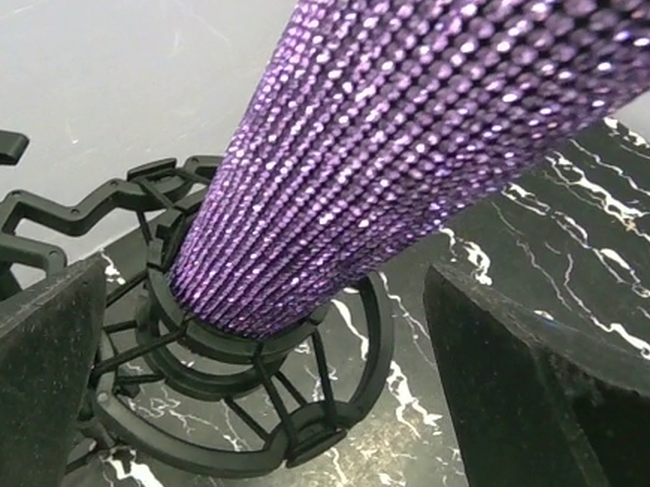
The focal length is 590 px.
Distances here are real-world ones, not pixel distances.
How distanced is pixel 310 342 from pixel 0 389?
0.388 metres

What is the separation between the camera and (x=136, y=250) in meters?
0.495

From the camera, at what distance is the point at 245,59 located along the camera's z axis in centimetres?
45.6

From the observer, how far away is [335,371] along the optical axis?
46.4 centimetres

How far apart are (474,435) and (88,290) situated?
8.8 centimetres

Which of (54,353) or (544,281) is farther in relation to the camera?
(544,281)

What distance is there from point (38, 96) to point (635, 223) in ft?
1.723

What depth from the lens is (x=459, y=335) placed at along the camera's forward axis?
127 millimetres

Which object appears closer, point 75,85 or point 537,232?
point 75,85

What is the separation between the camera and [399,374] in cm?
46.9

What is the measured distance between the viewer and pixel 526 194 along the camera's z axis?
1.882 feet

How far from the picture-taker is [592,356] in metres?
0.091

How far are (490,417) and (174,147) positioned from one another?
408 millimetres

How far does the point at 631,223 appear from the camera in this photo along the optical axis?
1.873ft

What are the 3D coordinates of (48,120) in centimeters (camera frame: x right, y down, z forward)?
(-18.0, -8.0, 36.2)

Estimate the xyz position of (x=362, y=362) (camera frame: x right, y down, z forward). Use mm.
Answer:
(28, 92, 470)

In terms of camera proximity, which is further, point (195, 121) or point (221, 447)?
point (195, 121)
